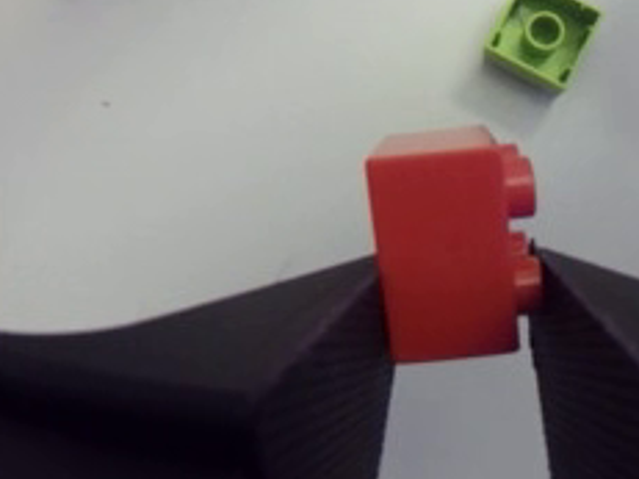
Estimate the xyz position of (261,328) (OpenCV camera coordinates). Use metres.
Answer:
(-0.006, 0.010, 0.067)

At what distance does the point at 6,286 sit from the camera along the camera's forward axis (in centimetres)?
27.3

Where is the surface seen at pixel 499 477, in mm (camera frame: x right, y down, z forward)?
(65, 97, 231)

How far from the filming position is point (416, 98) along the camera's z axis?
0.225 meters

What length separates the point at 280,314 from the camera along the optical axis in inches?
2.84

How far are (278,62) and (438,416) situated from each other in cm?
14.9

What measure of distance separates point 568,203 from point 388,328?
0.144 m

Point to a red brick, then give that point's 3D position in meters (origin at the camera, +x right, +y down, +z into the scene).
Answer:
[449,233], at (0.019, -0.001, 0.093)

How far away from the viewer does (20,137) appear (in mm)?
265

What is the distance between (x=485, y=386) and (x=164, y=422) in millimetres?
200

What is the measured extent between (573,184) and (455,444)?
111 mm

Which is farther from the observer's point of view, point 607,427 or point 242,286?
point 242,286

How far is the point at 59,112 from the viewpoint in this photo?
0.851 ft

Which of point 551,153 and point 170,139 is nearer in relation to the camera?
point 551,153

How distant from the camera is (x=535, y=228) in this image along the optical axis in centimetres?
21.9

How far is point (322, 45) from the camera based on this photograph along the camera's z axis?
231 mm

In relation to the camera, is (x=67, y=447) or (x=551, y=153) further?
(x=551, y=153)

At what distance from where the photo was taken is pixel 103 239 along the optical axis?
10.16 inches
